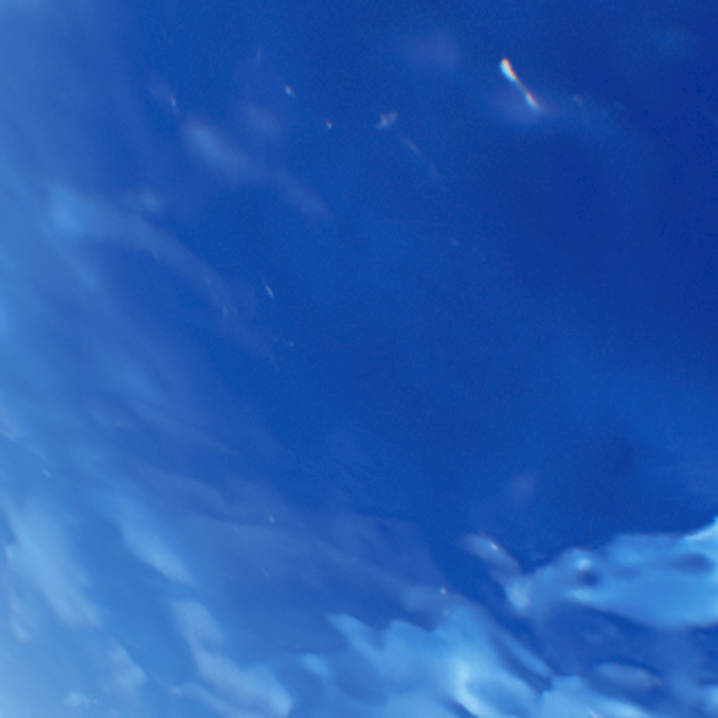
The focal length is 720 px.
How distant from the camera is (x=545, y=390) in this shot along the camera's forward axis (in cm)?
794

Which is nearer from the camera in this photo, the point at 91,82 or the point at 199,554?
the point at 91,82

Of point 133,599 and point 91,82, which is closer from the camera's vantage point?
point 91,82

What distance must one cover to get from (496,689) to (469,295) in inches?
221

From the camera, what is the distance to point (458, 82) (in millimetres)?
7250

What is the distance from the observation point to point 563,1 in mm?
6714

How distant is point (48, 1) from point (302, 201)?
12.6 ft

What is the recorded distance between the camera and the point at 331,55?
7.63 metres

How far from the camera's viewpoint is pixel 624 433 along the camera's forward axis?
775 cm

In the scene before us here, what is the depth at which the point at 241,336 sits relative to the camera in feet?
30.8

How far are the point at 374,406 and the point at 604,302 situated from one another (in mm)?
2775

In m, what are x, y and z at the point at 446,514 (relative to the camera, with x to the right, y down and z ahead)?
(1.05, 1.99, 9.06)

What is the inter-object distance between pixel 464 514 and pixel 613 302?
3.03 m

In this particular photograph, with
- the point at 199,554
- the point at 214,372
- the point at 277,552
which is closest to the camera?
the point at 214,372

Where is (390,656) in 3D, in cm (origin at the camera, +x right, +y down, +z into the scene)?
(47, 453, 1050)

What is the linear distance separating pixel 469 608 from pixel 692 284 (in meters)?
4.80

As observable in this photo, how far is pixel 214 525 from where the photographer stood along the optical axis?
11113 millimetres

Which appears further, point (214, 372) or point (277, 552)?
point (277, 552)

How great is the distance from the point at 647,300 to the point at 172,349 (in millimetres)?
5887

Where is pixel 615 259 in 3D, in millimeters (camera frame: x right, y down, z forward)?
(2215, -780, 7222)

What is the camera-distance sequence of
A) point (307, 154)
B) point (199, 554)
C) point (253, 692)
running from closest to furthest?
1. point (307, 154)
2. point (199, 554)
3. point (253, 692)

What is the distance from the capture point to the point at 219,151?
336 inches

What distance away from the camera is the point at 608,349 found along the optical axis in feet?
24.7
